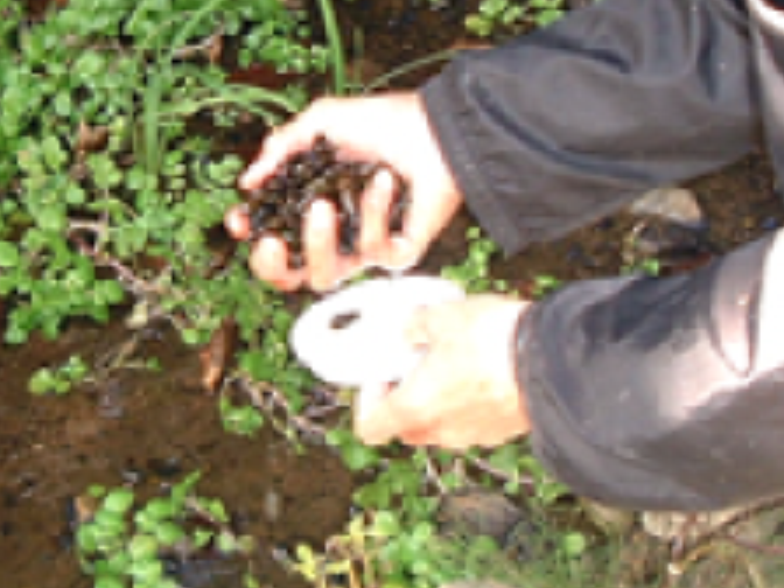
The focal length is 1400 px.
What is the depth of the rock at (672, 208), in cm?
347.3
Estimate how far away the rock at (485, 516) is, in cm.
286.3
